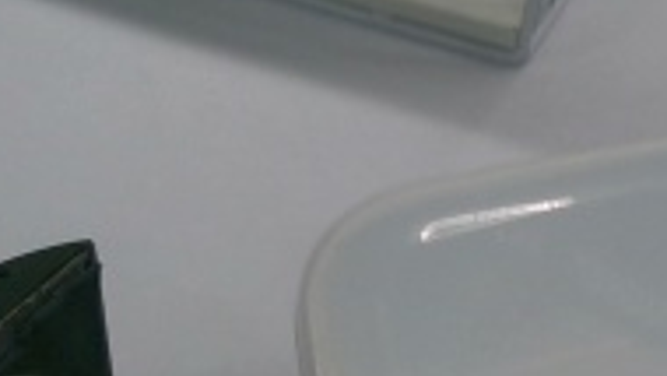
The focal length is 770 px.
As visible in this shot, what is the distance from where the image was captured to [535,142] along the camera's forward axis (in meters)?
0.260

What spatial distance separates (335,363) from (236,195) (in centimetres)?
7.1

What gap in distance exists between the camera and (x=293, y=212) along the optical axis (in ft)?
0.796

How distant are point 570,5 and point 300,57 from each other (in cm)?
11.7

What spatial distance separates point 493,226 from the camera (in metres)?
0.233

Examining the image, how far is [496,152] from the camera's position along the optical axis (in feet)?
0.843

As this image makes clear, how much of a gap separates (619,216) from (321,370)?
106mm

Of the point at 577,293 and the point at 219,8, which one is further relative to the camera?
the point at 219,8

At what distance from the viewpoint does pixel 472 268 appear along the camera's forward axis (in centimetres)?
22.3

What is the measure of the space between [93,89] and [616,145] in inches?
7.45

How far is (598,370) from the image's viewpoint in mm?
197

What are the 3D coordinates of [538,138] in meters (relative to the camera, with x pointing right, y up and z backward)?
(0.072, 0.017, -0.261)

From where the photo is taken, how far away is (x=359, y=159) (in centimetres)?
25.8

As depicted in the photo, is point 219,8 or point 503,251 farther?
point 219,8

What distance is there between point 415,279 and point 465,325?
0.069 feet

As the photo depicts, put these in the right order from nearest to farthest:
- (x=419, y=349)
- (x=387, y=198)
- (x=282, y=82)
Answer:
(x=419, y=349)
(x=387, y=198)
(x=282, y=82)

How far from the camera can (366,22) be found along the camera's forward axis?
0.312 meters

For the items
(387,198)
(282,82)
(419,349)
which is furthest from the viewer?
(282,82)

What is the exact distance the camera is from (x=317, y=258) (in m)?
0.228

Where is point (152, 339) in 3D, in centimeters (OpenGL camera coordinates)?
(-4.8, -4.1, -21.2)

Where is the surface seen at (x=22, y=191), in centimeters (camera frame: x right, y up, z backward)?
(-9.8, -0.1, -25.5)

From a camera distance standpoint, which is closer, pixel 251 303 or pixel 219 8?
pixel 251 303

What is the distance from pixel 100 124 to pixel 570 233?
16.5 cm
